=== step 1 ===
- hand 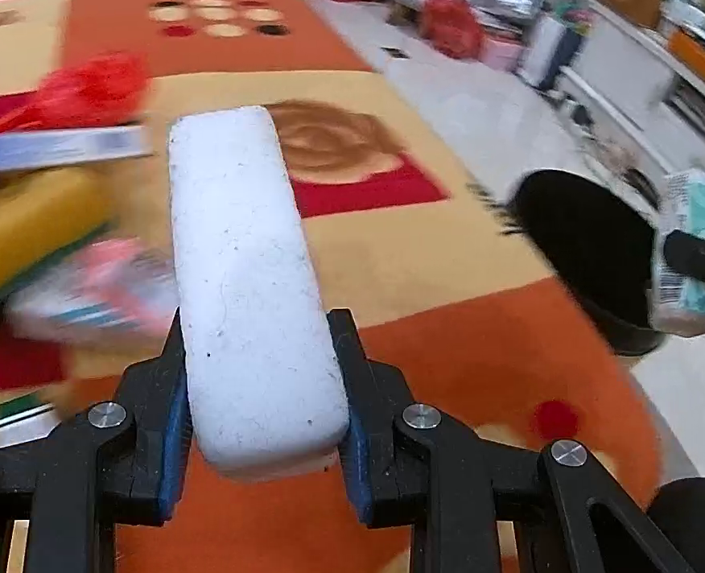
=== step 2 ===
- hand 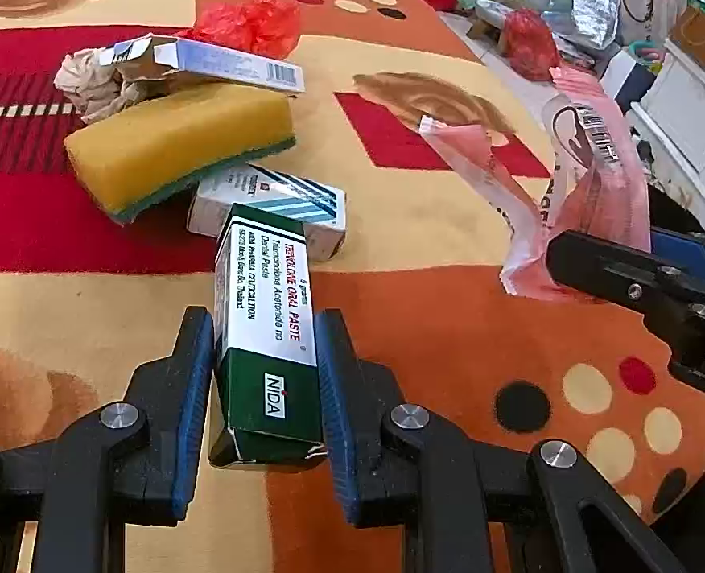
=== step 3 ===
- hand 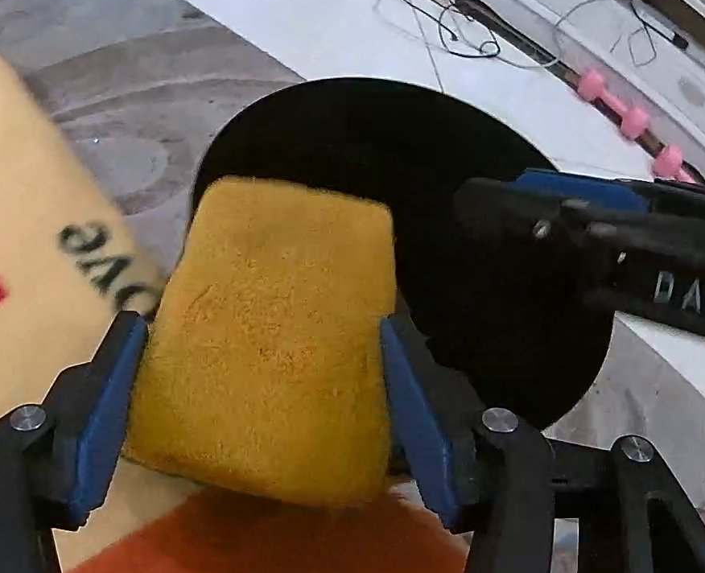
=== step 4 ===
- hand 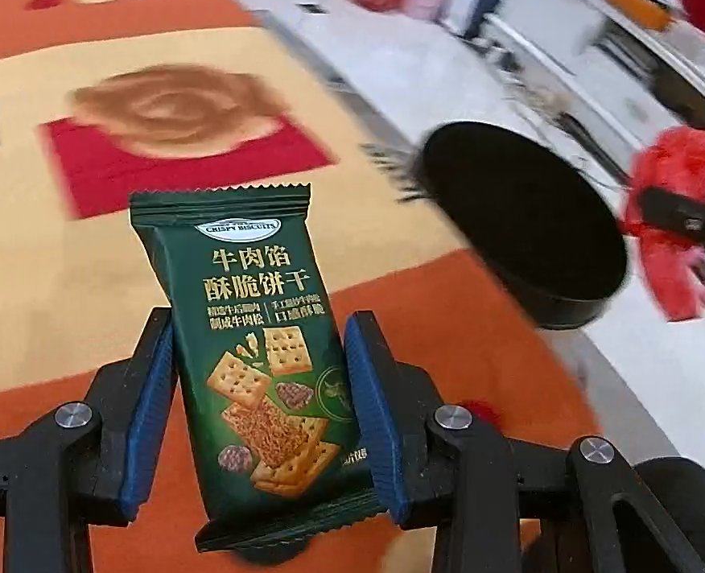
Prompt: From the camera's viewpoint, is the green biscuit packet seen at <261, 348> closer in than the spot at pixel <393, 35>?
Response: yes

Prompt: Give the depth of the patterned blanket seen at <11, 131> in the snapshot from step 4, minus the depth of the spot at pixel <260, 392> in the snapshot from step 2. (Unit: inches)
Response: 5.1 inches

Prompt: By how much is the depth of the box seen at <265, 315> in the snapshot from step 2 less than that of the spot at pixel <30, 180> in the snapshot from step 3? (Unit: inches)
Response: 1.4 inches

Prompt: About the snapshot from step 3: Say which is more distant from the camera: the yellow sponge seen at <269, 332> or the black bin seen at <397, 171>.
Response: the black bin

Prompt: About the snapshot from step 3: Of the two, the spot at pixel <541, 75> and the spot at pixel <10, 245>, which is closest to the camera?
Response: the spot at pixel <10, 245>

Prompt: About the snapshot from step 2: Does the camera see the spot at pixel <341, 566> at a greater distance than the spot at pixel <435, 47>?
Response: no

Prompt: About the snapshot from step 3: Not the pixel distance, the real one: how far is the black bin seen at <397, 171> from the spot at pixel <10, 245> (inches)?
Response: 8.7 inches

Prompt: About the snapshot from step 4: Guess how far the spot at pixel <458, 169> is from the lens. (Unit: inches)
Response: 17.1 inches

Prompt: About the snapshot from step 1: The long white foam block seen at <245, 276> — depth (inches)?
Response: 3.8 inches

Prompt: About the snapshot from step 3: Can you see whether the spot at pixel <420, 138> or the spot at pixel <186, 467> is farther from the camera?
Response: the spot at pixel <420, 138>

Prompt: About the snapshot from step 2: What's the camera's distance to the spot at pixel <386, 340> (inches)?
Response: 9.2 inches

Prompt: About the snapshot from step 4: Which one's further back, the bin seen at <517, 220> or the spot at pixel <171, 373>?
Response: the bin seen at <517, 220>

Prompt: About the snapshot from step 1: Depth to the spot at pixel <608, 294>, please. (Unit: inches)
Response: 19.7 inches

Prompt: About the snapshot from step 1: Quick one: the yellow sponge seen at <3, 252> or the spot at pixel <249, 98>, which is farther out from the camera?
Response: the spot at pixel <249, 98>

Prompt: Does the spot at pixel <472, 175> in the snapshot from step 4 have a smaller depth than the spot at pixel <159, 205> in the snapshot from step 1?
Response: no

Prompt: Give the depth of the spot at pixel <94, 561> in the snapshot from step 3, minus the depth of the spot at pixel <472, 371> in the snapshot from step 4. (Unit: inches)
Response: -5.4 inches

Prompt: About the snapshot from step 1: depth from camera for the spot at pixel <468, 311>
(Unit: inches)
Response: 11.4 inches

